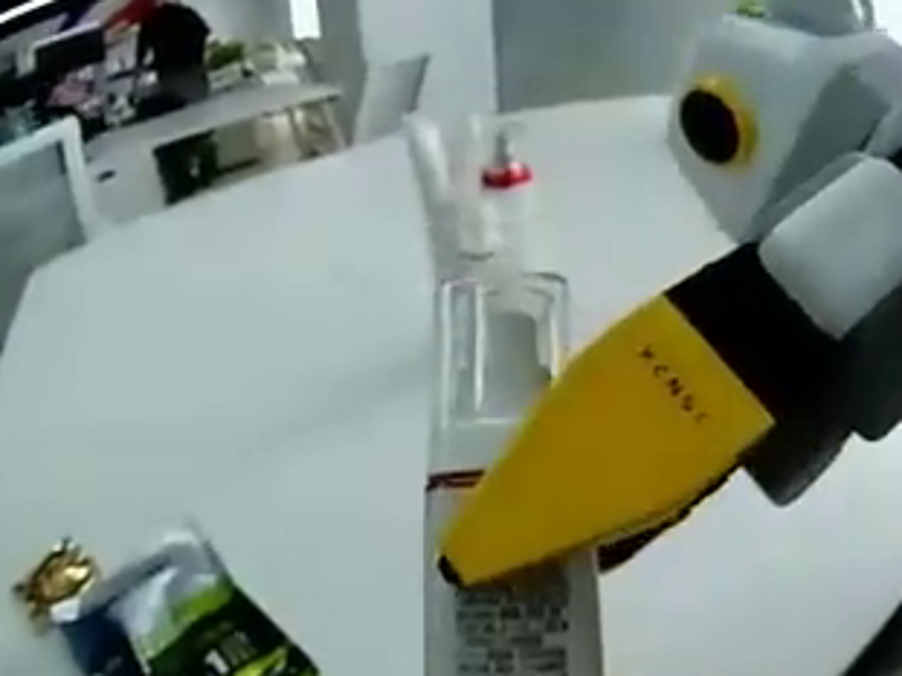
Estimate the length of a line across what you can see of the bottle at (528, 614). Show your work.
Real size ≈ 2.7 cm
Opposite edges: (428, 621), (599, 610)
Apparent size = √((599 - 428)² + (621 - 610)²) = 171 px
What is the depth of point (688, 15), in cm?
249.3
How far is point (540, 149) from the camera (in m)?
0.984
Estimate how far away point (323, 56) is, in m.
2.738
